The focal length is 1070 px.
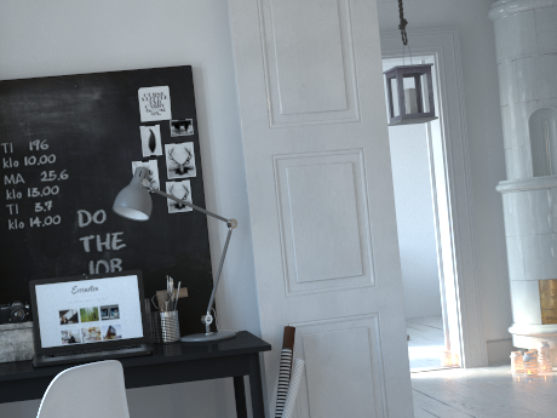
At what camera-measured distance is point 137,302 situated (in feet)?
13.9

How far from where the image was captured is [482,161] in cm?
808

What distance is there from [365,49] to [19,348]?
1945mm

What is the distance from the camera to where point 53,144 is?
452 centimetres

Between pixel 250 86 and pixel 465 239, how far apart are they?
3813mm

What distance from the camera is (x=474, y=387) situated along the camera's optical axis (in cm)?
709

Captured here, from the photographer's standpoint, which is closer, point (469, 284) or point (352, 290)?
point (352, 290)

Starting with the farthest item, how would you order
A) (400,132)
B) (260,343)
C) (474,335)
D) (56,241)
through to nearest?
(400,132)
(474,335)
(56,241)
(260,343)

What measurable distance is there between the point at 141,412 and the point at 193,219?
2.85 feet

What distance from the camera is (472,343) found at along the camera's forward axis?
7.97 metres

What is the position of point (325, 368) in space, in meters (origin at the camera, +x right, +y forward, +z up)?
(0.20, 4.60, -0.69)

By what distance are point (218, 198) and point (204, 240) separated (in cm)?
21

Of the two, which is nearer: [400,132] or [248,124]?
[248,124]

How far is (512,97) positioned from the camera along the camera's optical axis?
772 centimetres

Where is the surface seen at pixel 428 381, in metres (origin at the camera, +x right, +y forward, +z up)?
(1.05, 7.52, -1.21)

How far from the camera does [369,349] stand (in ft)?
15.4

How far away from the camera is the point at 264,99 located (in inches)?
180

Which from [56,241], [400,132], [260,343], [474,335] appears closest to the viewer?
[260,343]

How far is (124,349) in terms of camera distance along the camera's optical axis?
4059mm

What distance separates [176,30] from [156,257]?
0.98 metres

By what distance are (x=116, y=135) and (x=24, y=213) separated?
20.2 inches

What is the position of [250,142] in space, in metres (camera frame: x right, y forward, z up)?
(-0.12, 4.54, 0.28)

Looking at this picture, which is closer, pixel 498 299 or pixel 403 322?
pixel 403 322
